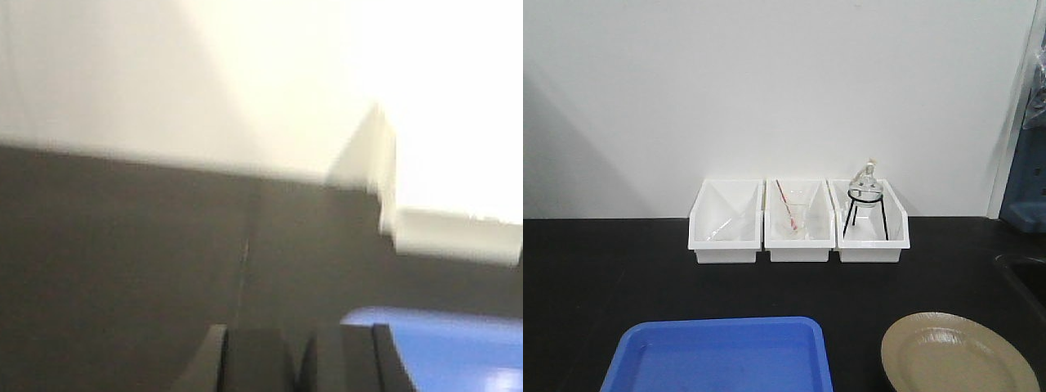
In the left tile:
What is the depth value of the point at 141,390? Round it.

17 in from the camera.

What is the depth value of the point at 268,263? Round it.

25 in from the camera.

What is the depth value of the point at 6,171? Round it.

31 in from the camera.

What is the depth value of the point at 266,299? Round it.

22 in from the camera.

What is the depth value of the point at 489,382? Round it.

19 in from the camera.

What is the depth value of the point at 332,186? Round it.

34 in from the camera.

